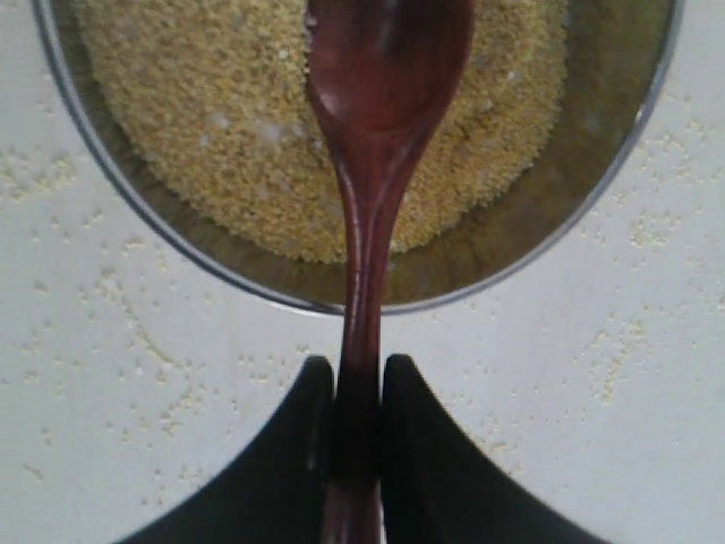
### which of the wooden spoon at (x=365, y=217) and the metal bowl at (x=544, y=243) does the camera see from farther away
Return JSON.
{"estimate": "metal bowl"}

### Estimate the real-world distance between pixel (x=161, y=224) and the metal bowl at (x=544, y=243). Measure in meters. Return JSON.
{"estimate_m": 0.093}

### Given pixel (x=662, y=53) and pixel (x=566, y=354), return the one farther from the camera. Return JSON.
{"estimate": "pixel (x=566, y=354)"}

